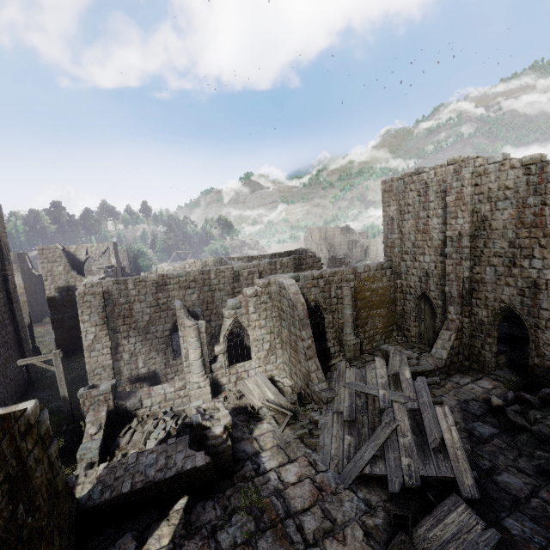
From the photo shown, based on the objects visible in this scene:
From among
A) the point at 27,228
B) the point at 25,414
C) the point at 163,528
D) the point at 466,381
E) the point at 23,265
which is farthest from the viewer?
the point at 27,228

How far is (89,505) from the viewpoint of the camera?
8.42 meters

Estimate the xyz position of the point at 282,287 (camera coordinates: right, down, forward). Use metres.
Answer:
(0.41, 0.70, 15.38)

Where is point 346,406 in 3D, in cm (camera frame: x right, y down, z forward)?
(312, 573, 1195)

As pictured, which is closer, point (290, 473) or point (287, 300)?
point (290, 473)

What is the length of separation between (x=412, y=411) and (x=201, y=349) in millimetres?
10175

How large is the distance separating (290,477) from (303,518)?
151 centimetres

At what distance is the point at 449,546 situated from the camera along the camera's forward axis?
675cm

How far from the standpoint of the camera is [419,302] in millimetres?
19344

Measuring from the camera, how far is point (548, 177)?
12.1 metres

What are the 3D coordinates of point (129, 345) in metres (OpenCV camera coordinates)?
(-8.95, 4.30, 16.89)

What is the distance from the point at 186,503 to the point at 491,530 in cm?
864

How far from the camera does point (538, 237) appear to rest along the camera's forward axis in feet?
41.5

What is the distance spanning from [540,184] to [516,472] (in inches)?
463

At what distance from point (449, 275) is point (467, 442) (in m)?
9.91

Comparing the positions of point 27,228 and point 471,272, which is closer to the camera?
point 471,272

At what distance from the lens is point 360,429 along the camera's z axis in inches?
431

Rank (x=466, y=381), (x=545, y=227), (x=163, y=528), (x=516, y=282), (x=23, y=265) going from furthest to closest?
(x=23, y=265) → (x=466, y=381) → (x=516, y=282) → (x=545, y=227) → (x=163, y=528)

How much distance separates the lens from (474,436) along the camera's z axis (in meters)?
11.0

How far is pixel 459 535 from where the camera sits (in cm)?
686

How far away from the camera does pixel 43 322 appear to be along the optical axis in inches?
1660

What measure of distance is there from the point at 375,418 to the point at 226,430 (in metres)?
5.97

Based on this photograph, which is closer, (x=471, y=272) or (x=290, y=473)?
(x=290, y=473)
